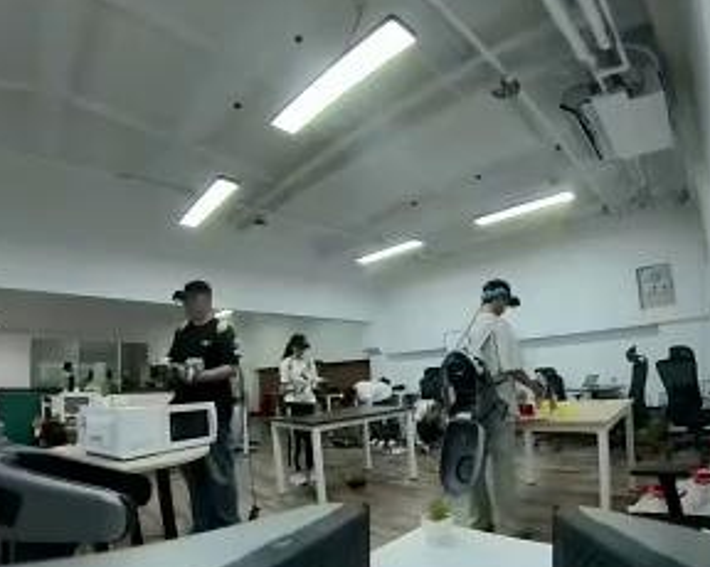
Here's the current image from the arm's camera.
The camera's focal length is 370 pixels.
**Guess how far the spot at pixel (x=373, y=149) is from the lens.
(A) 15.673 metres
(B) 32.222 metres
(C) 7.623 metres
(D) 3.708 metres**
D

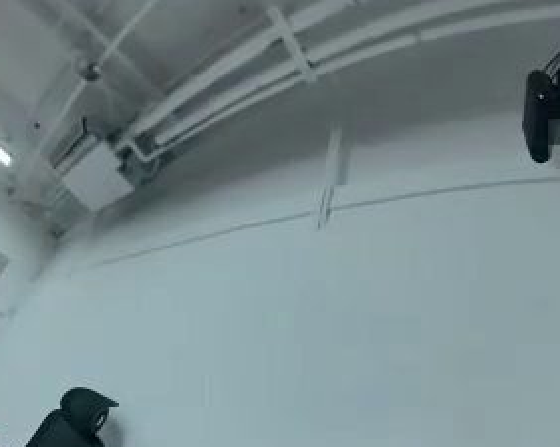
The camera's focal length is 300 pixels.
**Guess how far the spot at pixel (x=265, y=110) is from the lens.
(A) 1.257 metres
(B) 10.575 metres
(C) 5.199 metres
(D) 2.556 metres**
D

